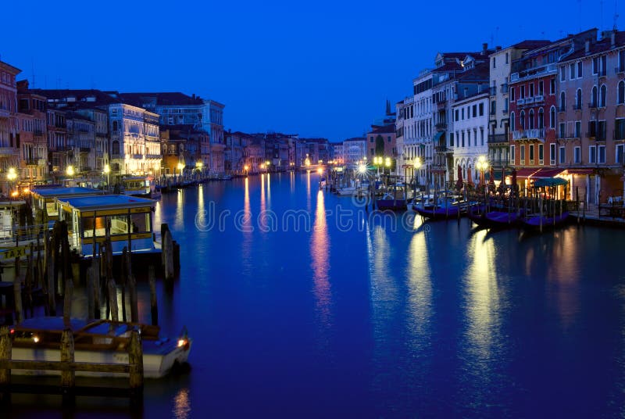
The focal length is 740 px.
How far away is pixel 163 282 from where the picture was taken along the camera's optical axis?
18.0 meters

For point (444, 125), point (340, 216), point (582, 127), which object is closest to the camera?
point (582, 127)

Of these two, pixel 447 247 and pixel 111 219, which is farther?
pixel 447 247

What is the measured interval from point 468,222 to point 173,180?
1844 inches

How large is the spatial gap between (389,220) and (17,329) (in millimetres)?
24425

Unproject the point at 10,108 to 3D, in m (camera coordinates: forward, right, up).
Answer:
(38.09, -15.57, 5.22)

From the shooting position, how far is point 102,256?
1596cm

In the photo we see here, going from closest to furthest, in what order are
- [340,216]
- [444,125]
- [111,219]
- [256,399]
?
[256,399] → [111,219] → [340,216] → [444,125]

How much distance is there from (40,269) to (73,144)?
1536 inches

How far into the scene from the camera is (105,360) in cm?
1011

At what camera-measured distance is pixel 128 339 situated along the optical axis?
33.1 feet

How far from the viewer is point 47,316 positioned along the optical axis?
40.6 feet

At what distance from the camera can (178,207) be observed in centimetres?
4475

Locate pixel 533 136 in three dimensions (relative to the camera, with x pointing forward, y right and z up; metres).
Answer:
(35.06, 10.51, 3.47)

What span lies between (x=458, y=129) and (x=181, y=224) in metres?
20.6

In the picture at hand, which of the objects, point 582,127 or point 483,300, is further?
point 582,127

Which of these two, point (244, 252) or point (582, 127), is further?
point (582, 127)

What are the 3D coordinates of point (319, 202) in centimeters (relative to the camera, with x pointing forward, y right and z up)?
(4853, 44, 44)

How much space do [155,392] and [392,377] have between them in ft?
11.3

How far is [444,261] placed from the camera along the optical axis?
21.1 m

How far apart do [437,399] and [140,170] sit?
63.6m

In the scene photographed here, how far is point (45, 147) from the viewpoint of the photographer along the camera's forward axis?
45.3m

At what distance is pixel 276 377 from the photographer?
11.1 meters
